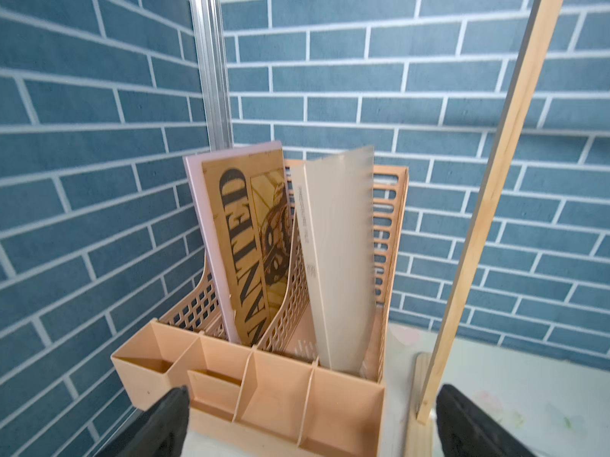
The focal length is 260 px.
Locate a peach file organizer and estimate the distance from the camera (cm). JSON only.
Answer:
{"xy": [271, 396], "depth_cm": 32.5}

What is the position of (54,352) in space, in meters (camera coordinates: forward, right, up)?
(0.281, -0.276, -0.128)

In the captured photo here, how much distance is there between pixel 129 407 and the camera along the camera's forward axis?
36.9 cm

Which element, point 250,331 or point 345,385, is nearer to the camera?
point 345,385

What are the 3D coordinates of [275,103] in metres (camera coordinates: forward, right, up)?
(0.463, -0.051, 0.204)

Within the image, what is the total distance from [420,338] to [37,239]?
1.813 feet

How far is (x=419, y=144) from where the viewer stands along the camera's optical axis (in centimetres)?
40.6

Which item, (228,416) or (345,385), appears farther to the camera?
(228,416)

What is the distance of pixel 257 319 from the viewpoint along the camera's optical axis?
0.38m

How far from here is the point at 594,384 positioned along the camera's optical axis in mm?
381

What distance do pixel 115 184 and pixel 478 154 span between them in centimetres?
50.2

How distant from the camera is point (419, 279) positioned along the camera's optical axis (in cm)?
47.3

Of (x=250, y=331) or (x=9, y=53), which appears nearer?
(x=9, y=53)

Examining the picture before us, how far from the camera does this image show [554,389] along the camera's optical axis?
0.37 meters

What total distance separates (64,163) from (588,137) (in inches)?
24.61

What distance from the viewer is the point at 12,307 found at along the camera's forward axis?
247 mm

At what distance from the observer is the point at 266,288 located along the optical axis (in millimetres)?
410

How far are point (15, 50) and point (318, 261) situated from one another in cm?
32.4
